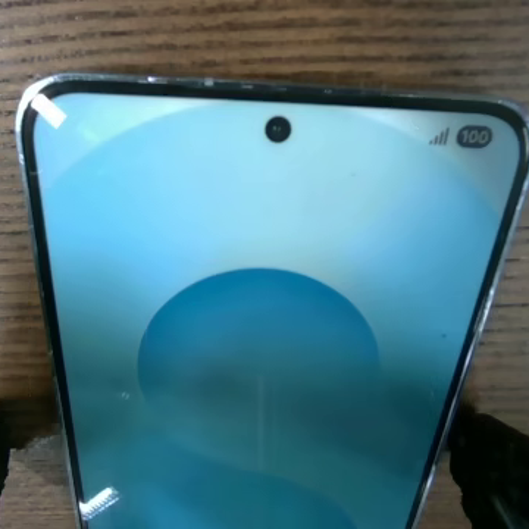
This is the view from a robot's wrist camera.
Hey, is the phone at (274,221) within 0.9 inches of your fingertips right now? no
